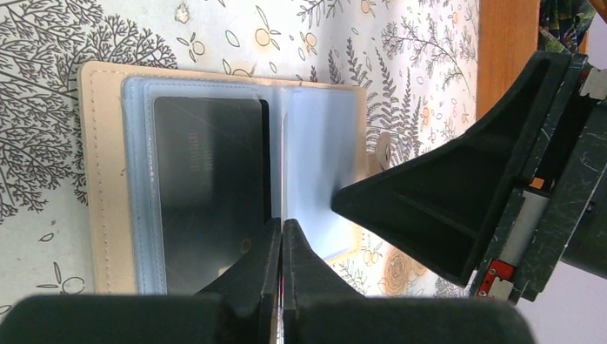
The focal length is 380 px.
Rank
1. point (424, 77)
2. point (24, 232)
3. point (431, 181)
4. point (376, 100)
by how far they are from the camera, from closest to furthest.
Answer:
point (24, 232)
point (431, 181)
point (376, 100)
point (424, 77)

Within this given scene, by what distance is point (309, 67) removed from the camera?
19.9 centimetres

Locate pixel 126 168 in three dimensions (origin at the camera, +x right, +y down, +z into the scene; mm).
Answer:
(-61, -1, 127)

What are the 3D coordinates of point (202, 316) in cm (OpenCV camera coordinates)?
(-0.9, 1.3, 3.2)

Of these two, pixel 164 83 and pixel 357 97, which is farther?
pixel 357 97

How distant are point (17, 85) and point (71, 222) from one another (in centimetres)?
4.6

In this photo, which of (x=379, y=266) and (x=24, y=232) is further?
(x=379, y=266)

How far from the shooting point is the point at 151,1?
13.5cm

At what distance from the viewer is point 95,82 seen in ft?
0.39

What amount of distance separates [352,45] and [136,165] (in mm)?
149

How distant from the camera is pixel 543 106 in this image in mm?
143

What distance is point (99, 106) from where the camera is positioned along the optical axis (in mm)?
119

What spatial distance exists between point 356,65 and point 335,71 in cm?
2.1

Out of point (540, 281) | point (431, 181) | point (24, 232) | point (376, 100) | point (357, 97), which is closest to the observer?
point (24, 232)

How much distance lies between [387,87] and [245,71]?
4.74 inches

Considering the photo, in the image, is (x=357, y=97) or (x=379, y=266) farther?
(x=379, y=266)

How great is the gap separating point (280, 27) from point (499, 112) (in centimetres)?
10.6

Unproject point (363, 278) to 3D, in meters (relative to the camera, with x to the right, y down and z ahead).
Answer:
(0.041, 0.073, 0.256)

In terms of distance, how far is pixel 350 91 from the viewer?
0.22 meters

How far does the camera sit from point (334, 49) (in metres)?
0.21

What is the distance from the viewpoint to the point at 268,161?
169 mm

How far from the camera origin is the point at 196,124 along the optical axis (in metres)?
0.14
